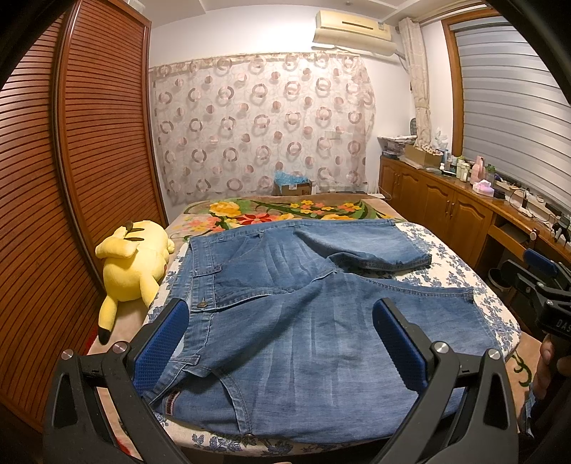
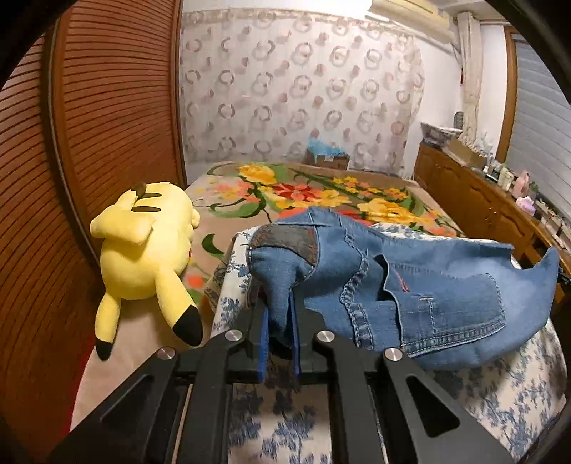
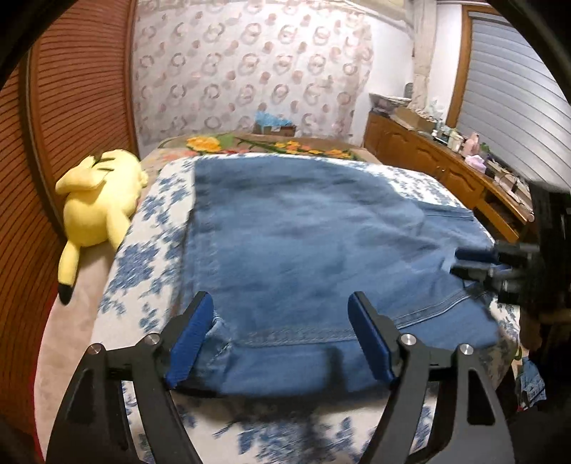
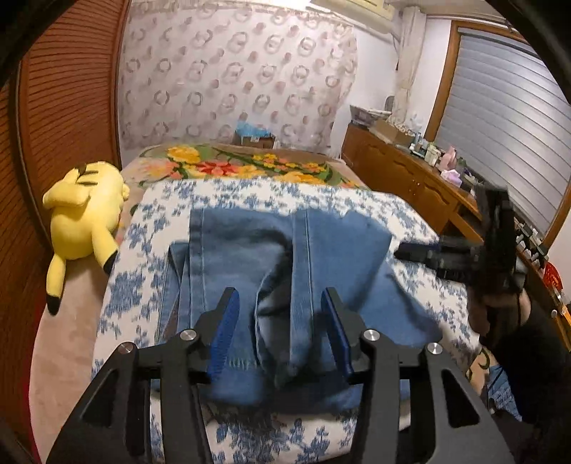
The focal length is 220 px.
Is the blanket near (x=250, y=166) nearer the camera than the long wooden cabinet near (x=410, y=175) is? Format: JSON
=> {"value": true}
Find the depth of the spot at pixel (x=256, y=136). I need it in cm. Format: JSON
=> {"value_cm": 183.5}
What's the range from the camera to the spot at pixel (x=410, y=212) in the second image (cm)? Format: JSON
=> {"value_cm": 100.5}
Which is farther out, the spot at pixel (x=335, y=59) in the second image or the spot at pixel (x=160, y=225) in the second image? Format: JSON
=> {"value": "spot at pixel (x=335, y=59) in the second image"}
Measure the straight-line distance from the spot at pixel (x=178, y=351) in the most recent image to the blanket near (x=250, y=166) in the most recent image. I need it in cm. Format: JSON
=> {"value_cm": 123.7}
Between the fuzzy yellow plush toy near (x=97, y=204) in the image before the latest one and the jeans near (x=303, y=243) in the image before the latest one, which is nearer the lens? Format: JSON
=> {"value": "jeans"}
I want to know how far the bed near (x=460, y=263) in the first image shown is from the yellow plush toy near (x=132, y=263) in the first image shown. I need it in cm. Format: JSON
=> {"value_cm": 87.7}
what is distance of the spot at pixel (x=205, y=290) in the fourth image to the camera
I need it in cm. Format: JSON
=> {"value_cm": 22.0}
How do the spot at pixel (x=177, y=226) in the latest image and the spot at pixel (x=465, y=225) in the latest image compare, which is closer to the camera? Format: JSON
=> {"value": "spot at pixel (x=177, y=226) in the latest image"}
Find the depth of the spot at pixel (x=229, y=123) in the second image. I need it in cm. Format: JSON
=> {"value_cm": 172.2}
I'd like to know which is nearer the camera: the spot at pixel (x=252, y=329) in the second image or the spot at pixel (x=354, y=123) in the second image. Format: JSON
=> {"value": "spot at pixel (x=252, y=329) in the second image"}
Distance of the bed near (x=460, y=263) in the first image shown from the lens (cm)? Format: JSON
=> {"value_cm": 38.6}
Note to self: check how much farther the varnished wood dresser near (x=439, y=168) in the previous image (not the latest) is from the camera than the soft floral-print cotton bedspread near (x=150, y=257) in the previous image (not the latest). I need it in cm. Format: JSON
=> {"value_cm": 105.4}
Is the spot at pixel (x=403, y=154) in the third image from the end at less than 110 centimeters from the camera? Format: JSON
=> {"value": false}
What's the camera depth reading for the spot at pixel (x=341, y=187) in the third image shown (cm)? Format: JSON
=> {"value_cm": 23.6}
